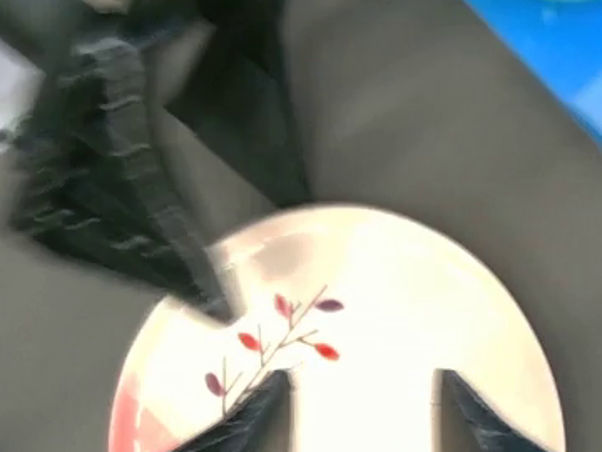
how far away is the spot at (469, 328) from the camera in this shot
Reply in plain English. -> Roughly 266 millimeters.
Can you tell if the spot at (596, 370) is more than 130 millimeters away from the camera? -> Yes.
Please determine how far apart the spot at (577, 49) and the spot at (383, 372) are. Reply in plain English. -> 160 millimeters
